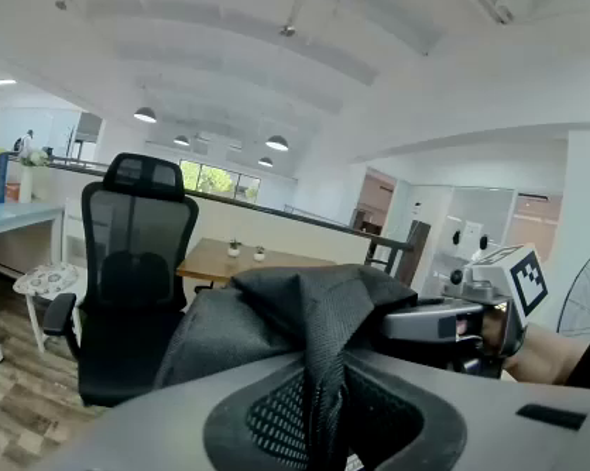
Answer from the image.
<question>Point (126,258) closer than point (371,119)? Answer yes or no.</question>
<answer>Yes</answer>
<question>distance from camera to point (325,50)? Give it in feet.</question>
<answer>Approximately 9.3 ft.</answer>
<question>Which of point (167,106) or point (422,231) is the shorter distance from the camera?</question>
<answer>Point (422,231), I think.</answer>
